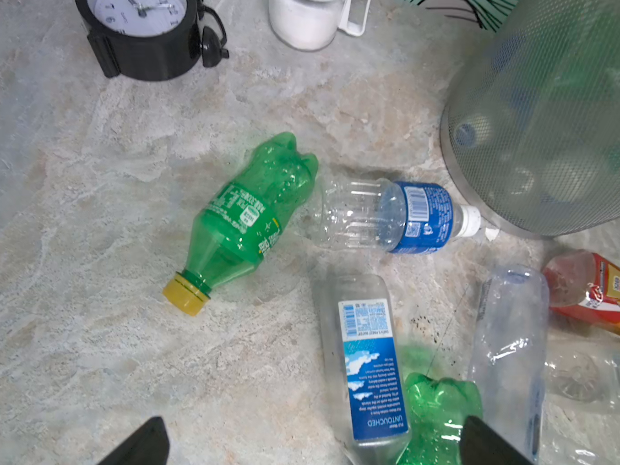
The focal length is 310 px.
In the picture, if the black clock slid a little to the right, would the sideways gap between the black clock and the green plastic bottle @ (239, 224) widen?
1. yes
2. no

2.

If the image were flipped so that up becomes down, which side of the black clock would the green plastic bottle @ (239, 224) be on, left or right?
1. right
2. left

1.

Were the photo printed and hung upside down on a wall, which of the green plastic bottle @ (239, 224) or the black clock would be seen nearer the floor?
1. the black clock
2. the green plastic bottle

1.

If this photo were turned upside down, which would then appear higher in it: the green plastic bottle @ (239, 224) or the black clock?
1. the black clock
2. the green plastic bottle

2.

